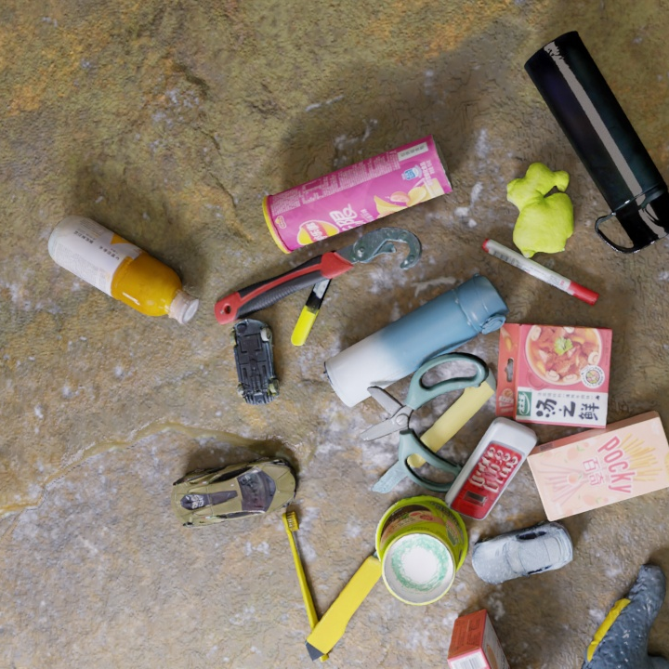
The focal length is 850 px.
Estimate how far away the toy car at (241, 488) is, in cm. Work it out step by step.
Edge pixels: (171, 503), (296, 481)
True size across the view ≈ 15.5 cm
Size in the image = sqrt((296 - 171)^2 + (503 - 481)^2) = 127 px
Distance = focal length * true size / size in the image = 850 * 15.5 / 127 = 103.7 cm
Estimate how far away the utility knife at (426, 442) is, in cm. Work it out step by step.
Edge pixels: (442, 356), (442, 493)
True size across the view ≈ 16.3 cm
Size in the image = 493 - 356 = 137 px
Distance = focal length * true size / size in the image = 850 * 16.3 / 137 = 101.1 cm
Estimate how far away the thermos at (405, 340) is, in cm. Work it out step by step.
Edge pixels: (332, 389), (499, 294)
True size across the view ≈ 22.2 cm
Size in the image = sqrt((499 - 332)^2 + (389 - 294)^2) = 192 px
Distance = focal length * true size / size in the image = 850 * 22.2 / 192 = 98.3 cm
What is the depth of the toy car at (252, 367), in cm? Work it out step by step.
Edge pixels: (251, 318), (259, 405)
True size across the view ≈ 10.5 cm
Size in the image = sqrt((259 - 251)^2 + (405 - 318)^2) = 87 px
Distance = focal length * true size / size in the image = 850 * 10.5 / 87 = 102.6 cm
